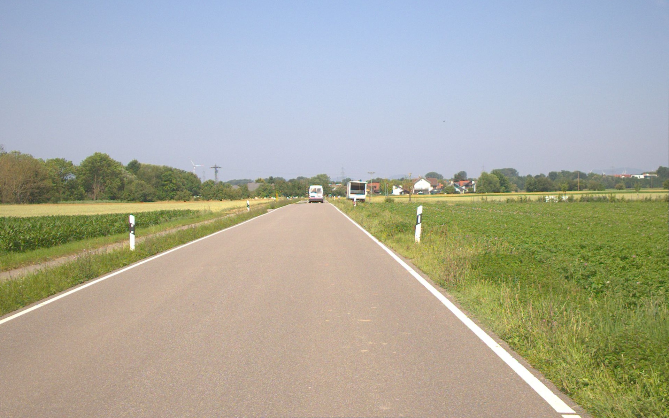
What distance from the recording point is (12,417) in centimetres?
816

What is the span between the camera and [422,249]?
27395 millimetres

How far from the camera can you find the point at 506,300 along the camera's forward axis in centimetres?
1425

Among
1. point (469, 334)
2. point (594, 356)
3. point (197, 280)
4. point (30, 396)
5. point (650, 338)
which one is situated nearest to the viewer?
point (30, 396)

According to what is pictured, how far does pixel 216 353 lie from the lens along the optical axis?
10.9m

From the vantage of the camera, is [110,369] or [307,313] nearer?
[110,369]

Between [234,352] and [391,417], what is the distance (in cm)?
327

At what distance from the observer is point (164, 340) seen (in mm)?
11930

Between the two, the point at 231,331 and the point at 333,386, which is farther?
the point at 231,331

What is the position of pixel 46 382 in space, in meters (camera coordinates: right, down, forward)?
(-2.29, 1.41, 9.56)

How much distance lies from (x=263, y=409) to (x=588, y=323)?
12.5 feet

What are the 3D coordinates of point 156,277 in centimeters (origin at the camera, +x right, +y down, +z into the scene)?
(-306, 125, 2076)

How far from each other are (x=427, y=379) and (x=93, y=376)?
275 centimetres

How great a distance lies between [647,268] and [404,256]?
6.12m

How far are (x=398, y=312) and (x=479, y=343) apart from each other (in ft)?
8.85

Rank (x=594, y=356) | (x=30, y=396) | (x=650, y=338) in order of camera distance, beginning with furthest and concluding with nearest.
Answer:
(x=650, y=338) → (x=594, y=356) → (x=30, y=396)

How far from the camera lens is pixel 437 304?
15.2m

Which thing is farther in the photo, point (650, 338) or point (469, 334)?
point (469, 334)

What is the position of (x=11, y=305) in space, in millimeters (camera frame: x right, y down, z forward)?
(-4272, 1327, 15884)

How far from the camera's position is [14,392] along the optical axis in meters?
9.29

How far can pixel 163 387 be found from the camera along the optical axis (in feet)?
30.1

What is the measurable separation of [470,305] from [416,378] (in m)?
5.66

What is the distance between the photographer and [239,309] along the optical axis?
14702 millimetres
